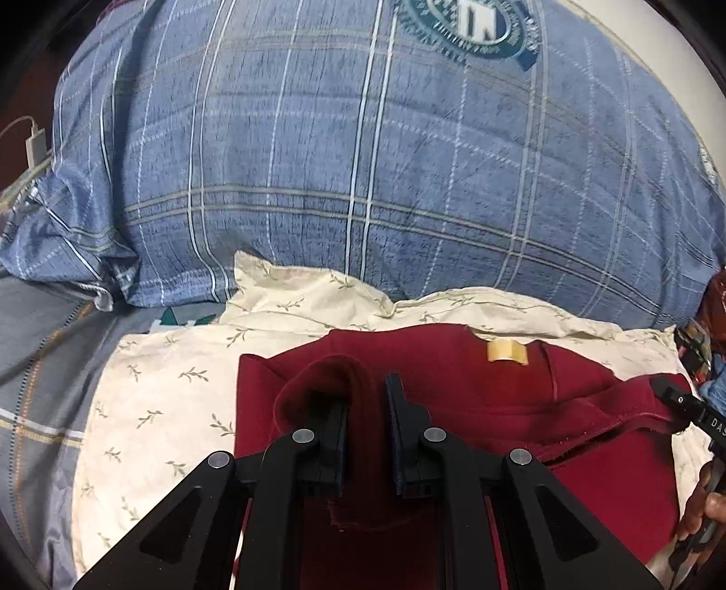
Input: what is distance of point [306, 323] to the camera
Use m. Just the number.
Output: 0.244
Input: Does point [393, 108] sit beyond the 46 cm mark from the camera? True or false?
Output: False.
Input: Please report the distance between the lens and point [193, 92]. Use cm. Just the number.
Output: 20.3
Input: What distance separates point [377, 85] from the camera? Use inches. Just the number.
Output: 7.8
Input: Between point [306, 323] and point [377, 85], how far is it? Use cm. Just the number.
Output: 22.8
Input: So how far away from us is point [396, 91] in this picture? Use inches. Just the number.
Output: 7.8
